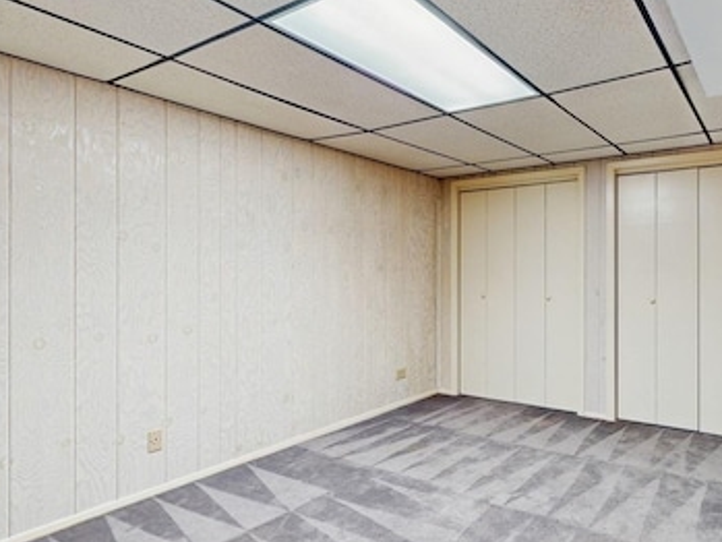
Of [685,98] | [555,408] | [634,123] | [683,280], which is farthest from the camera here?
[555,408]

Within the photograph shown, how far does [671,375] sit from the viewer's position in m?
3.51

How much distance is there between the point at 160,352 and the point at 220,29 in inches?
75.2

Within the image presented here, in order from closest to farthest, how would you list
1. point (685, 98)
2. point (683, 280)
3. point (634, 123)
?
point (685, 98), point (634, 123), point (683, 280)

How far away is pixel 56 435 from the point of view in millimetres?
2863

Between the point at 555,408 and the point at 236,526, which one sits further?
the point at 555,408

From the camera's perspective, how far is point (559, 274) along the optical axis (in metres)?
4.24

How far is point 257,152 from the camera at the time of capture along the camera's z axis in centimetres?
365

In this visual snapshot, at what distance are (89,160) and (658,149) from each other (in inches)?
150

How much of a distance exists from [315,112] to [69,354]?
6.10 ft

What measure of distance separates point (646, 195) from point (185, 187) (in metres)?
3.46

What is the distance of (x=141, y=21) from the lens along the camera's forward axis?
2.16 meters

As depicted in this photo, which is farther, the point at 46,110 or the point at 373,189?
the point at 373,189

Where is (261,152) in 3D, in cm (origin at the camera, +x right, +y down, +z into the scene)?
(-63, -84, 367)

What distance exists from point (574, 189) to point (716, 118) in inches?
61.5

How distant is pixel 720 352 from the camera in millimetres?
3244

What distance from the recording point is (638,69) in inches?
81.2

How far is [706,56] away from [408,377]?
3.75 meters

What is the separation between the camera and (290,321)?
3.88 meters

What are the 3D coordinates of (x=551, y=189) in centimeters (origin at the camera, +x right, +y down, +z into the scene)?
(183, -78, 431)

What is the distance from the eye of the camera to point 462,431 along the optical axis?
151 inches

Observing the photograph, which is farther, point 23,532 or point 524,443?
point 524,443

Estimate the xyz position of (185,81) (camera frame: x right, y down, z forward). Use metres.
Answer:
(-0.86, -0.99, 2.82)
